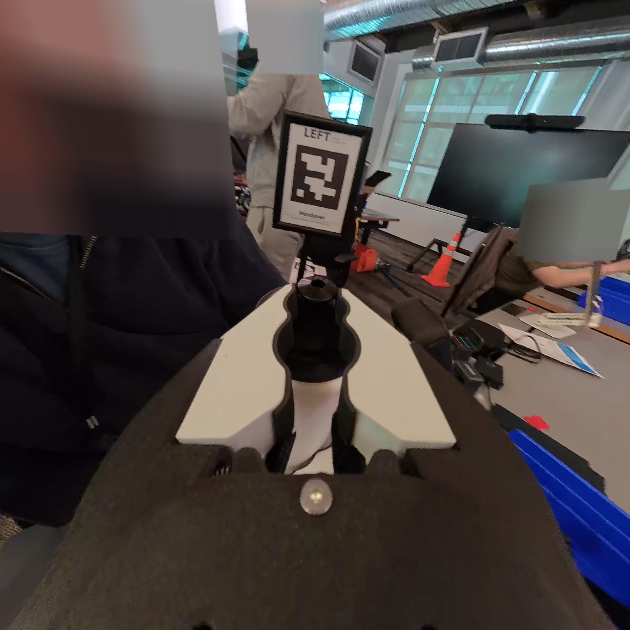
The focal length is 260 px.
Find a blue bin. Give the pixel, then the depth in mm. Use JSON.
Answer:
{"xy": [562, 484], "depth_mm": 403}

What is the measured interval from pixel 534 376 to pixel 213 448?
41.34 inches

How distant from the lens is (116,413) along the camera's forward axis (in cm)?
31.1

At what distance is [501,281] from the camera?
189.3 centimetres

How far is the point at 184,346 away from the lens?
1.188 ft

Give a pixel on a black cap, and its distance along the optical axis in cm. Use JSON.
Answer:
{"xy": [315, 327], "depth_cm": 13.1}

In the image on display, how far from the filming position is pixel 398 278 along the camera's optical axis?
3.547 meters

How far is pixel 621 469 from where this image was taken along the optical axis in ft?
1.865

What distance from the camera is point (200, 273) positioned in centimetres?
35.6

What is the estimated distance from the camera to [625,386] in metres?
0.882

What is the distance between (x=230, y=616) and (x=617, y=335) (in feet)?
6.147

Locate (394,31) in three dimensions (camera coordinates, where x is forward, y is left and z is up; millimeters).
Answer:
(4569, -1375, 4909)

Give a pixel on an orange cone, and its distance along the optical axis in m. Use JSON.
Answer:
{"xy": [443, 262], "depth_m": 3.483}

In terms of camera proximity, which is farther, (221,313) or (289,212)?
(289,212)

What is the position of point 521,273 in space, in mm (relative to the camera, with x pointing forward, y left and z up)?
(1816, -1419, 285)

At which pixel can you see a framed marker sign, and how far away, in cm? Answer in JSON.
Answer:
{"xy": [320, 174], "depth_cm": 77.3}

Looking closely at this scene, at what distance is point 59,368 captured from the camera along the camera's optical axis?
0.260 m

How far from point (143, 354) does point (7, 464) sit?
6.60 inches

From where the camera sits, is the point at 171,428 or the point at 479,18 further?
the point at 479,18

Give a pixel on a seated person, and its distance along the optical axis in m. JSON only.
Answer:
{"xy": [532, 272], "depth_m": 1.757}

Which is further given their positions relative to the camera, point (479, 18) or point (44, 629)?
point (479, 18)

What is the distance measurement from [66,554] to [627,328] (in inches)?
79.15
